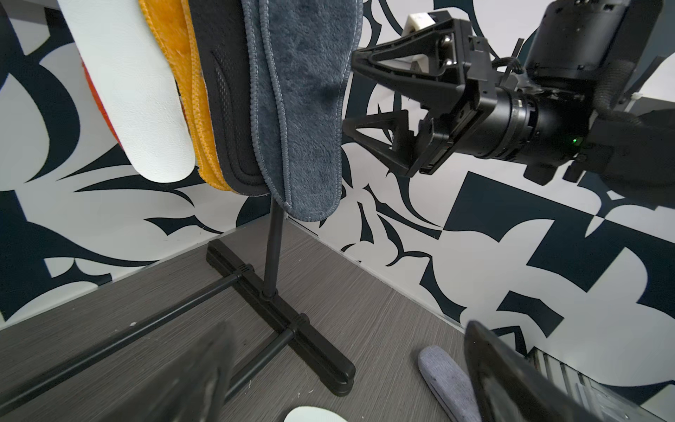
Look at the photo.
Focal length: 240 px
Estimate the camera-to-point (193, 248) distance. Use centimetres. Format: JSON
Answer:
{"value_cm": 55.9}
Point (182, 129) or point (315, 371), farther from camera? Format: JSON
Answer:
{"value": "point (315, 371)"}
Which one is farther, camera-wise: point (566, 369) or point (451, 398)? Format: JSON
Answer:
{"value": "point (566, 369)"}
